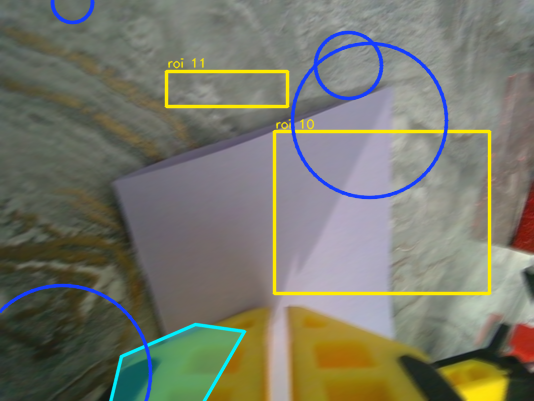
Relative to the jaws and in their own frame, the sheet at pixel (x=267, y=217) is 0.2 cm to the left, 3.0 cm up and 0.7 cm forward.
